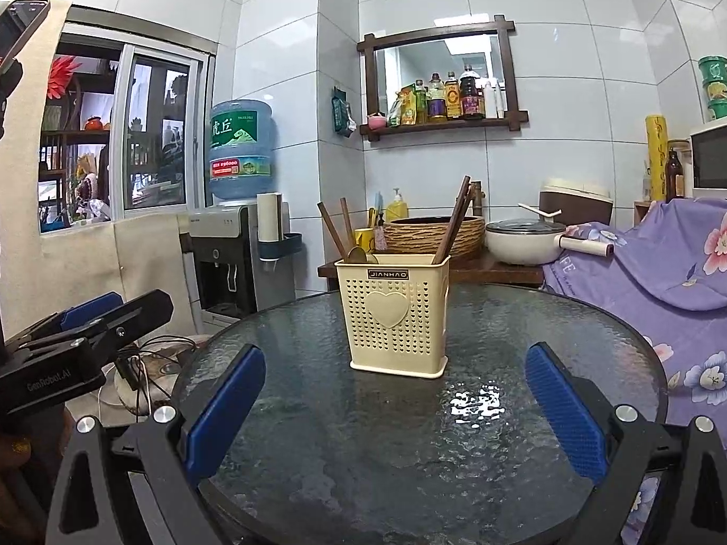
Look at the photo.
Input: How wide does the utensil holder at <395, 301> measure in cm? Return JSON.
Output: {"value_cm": 13.6}
